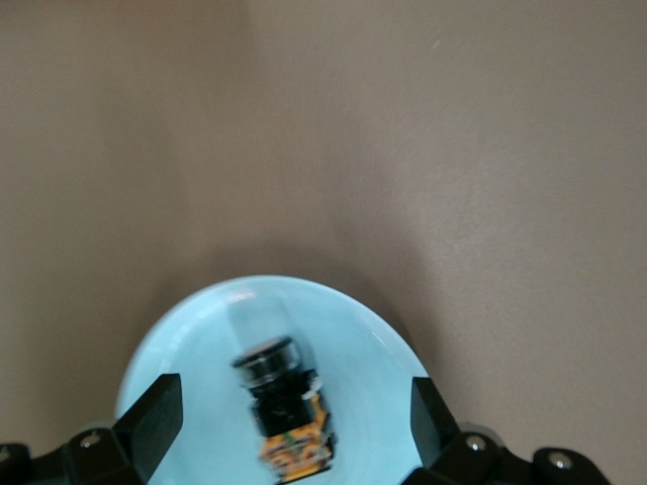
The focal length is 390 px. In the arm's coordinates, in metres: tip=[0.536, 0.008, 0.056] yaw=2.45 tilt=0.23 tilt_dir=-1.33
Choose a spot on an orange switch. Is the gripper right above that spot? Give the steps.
Orange switch: at (286, 414)
Going straight down, the gripper lands at: (323, 353)
Gap right in the picture: about -0.014 m
Gap up in the picture: about -0.024 m
Picture right, in the arm's axes = (cos(yaw), sin(yaw)) = (cos(2.45), sin(2.45)) = (-0.770, 0.638)
Picture up, in the arm's axes = (-sin(yaw), cos(yaw)) = (-0.638, -0.770)
Move = gap right * picture right + gap up * picture up = -0.014 * (-0.770, 0.638) + (-0.024) * (-0.638, -0.770) = (0.026, 0.010) m
Goal = tip + move = (0.536, 0.008) + (0.026, 0.010) = (0.562, 0.018) m
Length of the move = sqrt(0.026^2 + 0.010^2) = 0.028 m
Lined up (within 0.02 m)? 0.028 >= 0.02, so no
